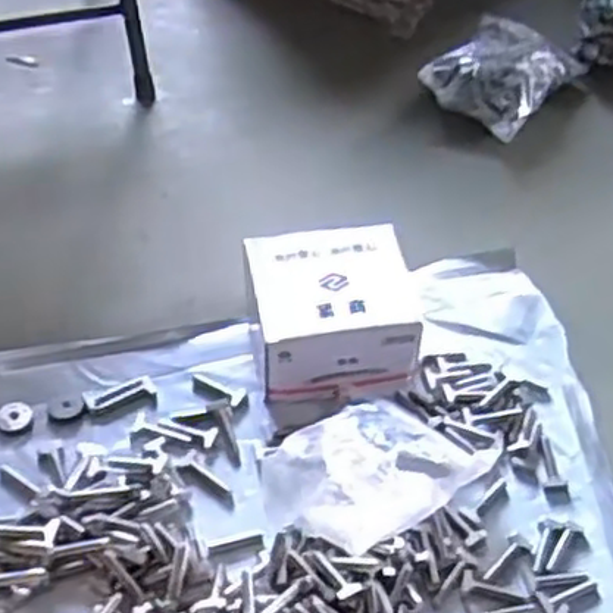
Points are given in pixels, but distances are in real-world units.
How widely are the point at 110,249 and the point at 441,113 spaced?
0.457m

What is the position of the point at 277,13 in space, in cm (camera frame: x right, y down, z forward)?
(-3.9, -40.2, 133.3)

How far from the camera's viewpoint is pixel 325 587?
0.730 meters

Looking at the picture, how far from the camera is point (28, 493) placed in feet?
2.664

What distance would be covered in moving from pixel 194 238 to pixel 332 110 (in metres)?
0.321

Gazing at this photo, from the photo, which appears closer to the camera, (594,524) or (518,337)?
(594,524)

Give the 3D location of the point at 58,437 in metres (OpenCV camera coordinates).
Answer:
(-0.219, 0.117, 0.852)

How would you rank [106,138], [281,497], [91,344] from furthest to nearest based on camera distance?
[106,138] → [91,344] → [281,497]

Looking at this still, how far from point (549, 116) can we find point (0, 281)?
676 millimetres

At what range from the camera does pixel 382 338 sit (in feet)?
2.756

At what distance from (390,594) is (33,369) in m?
0.393

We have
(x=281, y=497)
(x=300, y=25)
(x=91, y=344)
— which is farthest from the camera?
(x=300, y=25)

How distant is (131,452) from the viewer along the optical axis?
84.0 centimetres

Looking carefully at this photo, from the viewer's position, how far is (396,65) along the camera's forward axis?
4.210ft

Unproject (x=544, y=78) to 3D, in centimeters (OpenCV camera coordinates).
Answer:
(29.3, -28.0, 115.6)

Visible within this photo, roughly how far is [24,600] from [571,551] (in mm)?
451

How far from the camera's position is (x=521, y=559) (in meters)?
0.777

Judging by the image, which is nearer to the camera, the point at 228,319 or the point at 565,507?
the point at 565,507

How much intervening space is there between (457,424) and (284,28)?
27.17 inches

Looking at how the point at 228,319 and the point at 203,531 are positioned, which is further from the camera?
the point at 228,319

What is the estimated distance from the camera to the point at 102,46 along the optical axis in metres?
1.228

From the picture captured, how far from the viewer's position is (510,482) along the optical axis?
826mm

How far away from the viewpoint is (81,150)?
1.105 meters
